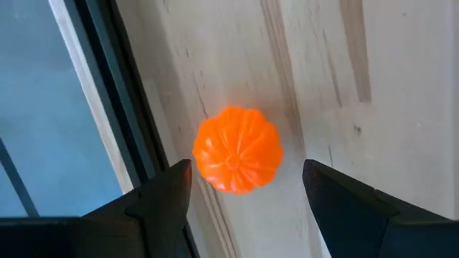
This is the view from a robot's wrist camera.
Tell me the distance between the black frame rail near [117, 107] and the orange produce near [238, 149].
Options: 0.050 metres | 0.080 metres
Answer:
0.080 metres
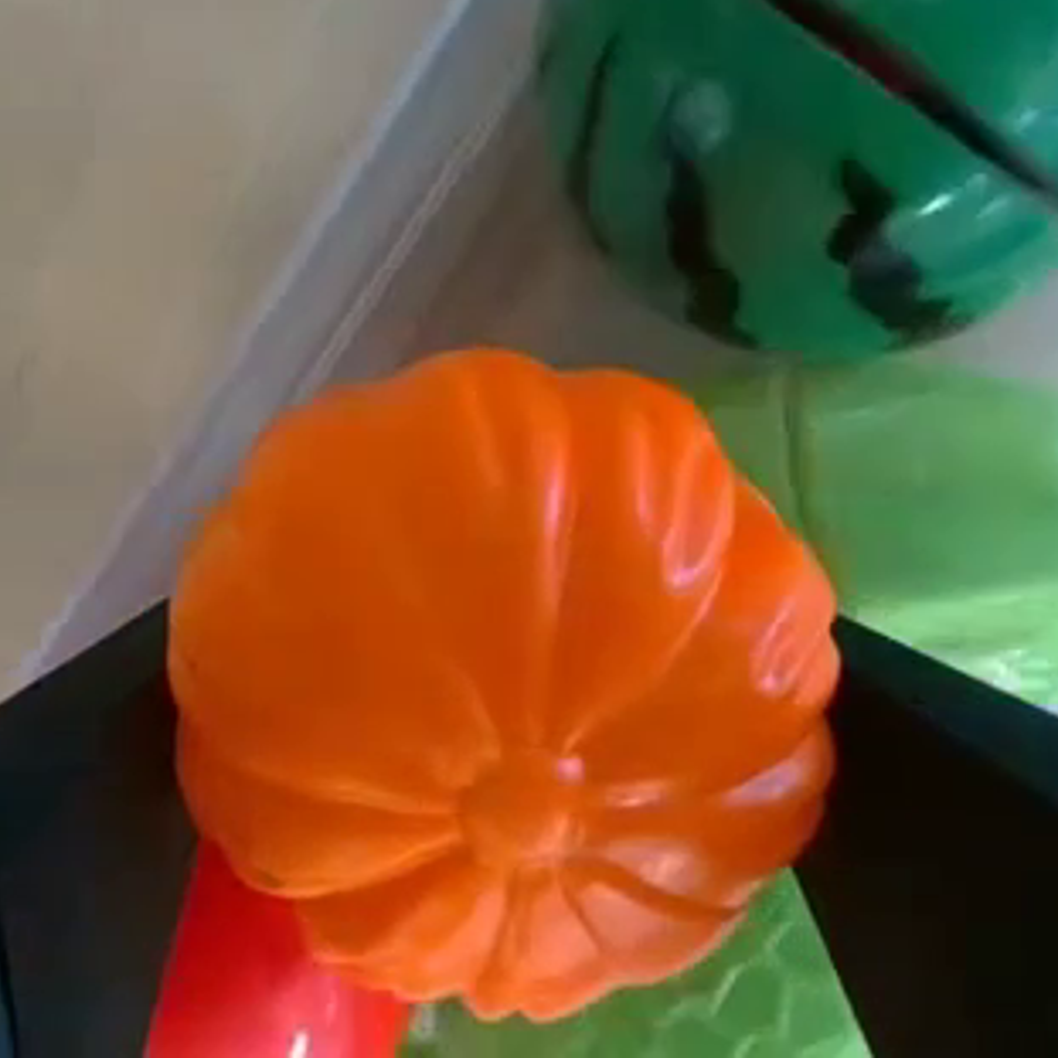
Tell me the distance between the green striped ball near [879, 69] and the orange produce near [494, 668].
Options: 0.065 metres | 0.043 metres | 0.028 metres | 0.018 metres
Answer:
0.065 metres
